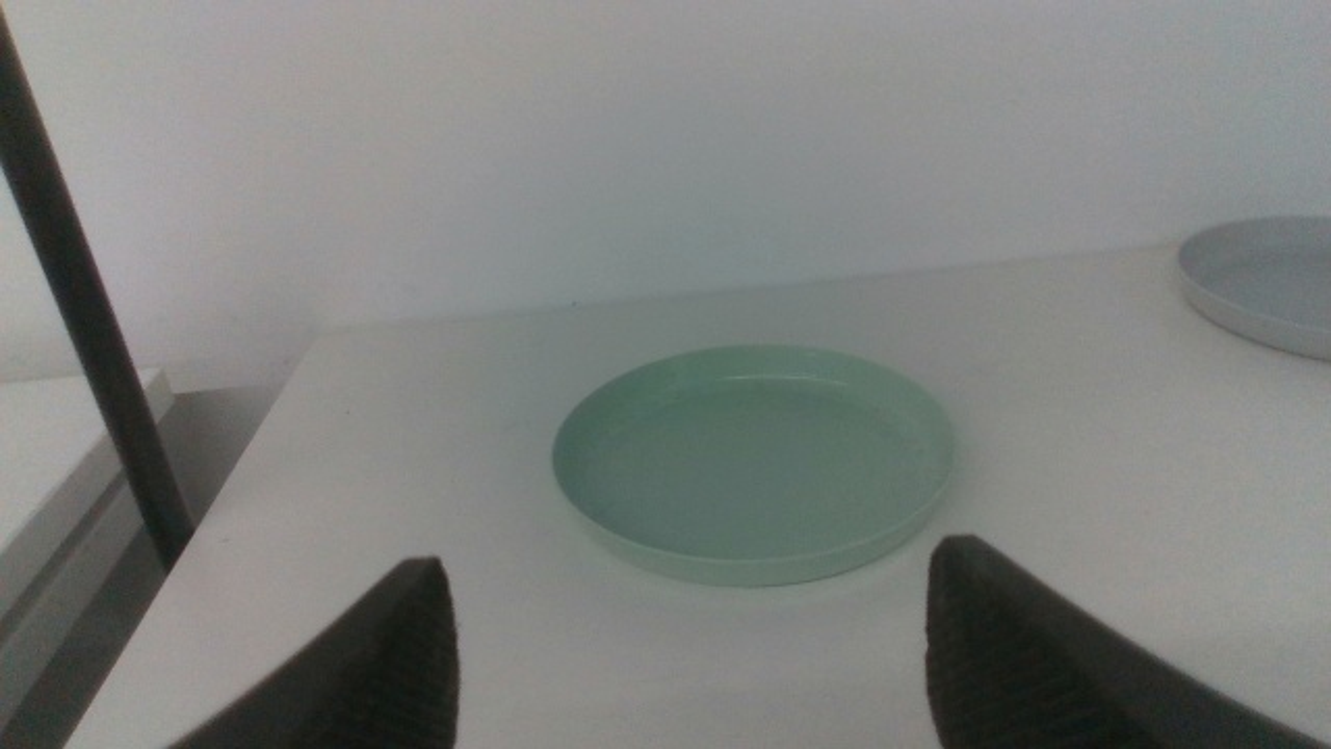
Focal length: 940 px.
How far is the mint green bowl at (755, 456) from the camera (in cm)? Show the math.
Physical size ≈ 18.6 cm
Edge pixels: (554, 466), (949, 466)
Size in pixels = 949 - 554 = 395 px
Distance from the camera = focal length * physical size / size in pixels = 940 * 18.6 / 395 = 44.3 cm
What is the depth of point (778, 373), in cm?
53.4
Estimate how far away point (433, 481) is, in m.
0.476
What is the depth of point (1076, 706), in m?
0.081
